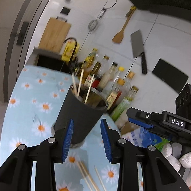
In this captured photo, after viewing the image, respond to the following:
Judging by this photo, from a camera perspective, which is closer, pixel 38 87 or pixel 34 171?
pixel 34 171

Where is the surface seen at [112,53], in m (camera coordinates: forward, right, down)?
(0.686, 0.124, -0.304)

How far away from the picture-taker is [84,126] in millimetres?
239

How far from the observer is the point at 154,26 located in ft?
1.34

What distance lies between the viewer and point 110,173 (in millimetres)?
248

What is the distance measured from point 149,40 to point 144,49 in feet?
0.23

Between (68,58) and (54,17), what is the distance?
51.6 centimetres

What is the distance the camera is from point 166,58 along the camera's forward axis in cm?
37.1

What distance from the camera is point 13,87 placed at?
100.9cm

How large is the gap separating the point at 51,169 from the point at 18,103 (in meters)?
0.35

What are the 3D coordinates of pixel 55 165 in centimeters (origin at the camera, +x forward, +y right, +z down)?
(19.9, -9.8, 18.1)

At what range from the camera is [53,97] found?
0.43 meters

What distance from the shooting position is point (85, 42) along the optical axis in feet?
3.48

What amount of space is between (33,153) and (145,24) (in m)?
0.74

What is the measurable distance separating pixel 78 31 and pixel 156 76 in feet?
3.23

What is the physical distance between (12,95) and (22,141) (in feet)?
0.67

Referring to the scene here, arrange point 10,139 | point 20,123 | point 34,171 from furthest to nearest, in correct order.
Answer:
1. point 20,123
2. point 10,139
3. point 34,171

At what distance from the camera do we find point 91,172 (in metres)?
0.23

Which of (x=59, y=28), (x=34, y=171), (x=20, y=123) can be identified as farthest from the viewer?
(x=59, y=28)

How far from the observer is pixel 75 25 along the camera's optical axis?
91.9 cm

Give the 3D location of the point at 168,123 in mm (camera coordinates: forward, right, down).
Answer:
(109, 102, 38)

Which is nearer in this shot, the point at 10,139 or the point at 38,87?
the point at 10,139

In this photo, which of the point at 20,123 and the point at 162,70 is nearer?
the point at 20,123
